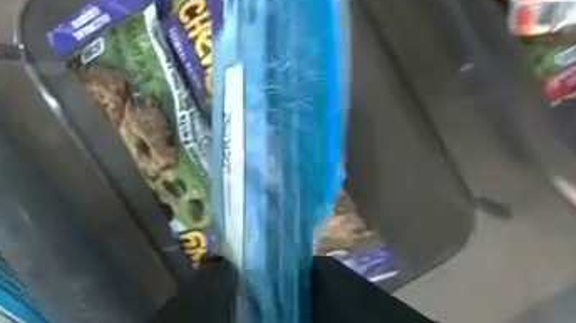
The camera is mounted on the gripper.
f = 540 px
So how far away from us is the blue bar at (275, 96) in this picture, in mm?

102 millimeters

Measured from the camera, is the spot at pixel (531, 281) farther than the spot at pixel (240, 71)? Reply YES or NO.

YES

Say the depth of the spot at pixel (320, 166). Answer in mm.

104 millimeters

Checking: how far is the spot at pixel (24, 322) from my camera right now, in mm?

166 millimeters

the camera and the spot at pixel (360, 169) more than 90 millimeters apart? Reply YES or NO.

YES

Camera distance of the spot at pixel (92, 206), in mm?

207 millimeters

How far does the spot at pixel (399, 72) lie from the point of view of this shot, in mm?

215 millimeters

Measure the straight-line distance from the spot at pixel (92, 206) to the blue bar at (275, 96). Answer in mm.

132 millimeters

